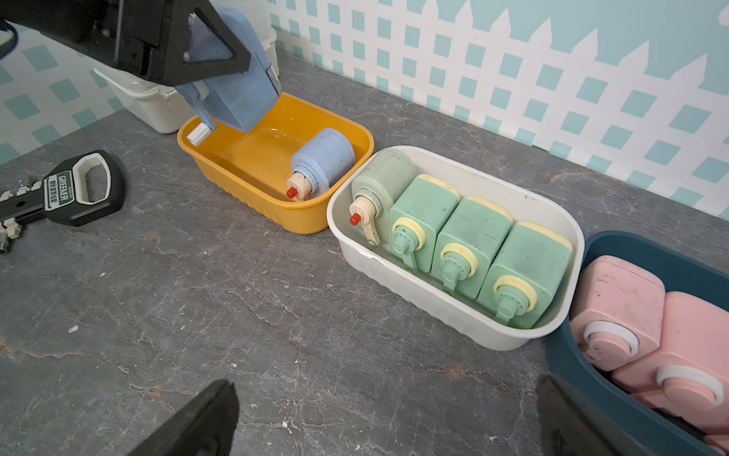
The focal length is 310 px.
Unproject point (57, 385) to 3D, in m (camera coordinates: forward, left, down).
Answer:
(0.293, 0.276, 0.133)

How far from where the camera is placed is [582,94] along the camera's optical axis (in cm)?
44.3

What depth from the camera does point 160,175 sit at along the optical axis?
0.468 m

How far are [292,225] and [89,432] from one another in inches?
9.48

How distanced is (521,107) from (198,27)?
479mm

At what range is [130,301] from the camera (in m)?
0.343

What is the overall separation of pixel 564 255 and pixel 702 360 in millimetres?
111

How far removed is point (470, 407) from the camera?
26.7 centimetres

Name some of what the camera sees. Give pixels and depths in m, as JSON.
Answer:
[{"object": "counter", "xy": [284, 324], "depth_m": 0.322}]

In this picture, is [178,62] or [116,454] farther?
[116,454]

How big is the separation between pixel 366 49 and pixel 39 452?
0.674 metres

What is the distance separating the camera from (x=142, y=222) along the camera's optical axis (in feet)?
1.348

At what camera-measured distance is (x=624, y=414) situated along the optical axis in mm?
226

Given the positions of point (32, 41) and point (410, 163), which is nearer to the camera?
point (410, 163)

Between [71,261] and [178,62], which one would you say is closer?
[178,62]

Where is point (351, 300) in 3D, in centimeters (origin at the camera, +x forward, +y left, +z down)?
(33.5, 1.4, 7.4)

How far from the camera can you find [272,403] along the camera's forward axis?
0.277 m

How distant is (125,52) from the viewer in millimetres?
198
